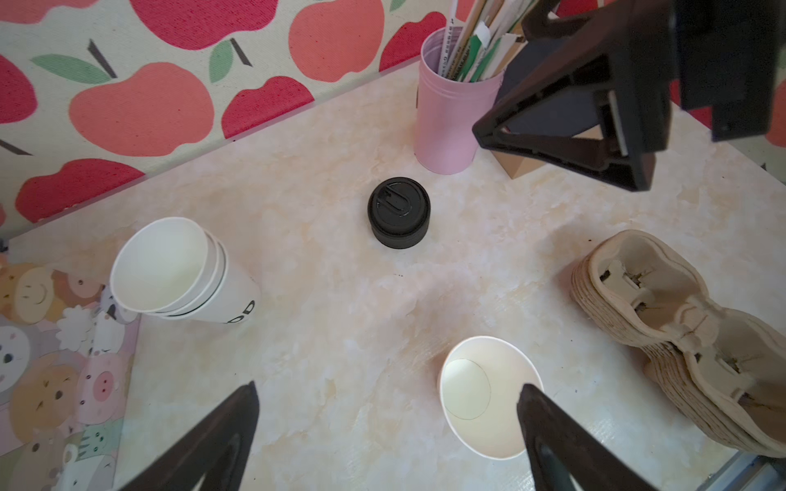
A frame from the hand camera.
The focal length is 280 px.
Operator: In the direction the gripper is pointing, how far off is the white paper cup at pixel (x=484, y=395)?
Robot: 15.3 cm.
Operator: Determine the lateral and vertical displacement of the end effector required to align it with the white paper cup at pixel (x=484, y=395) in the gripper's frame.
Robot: Right 12.0 cm, then down 21.5 cm.
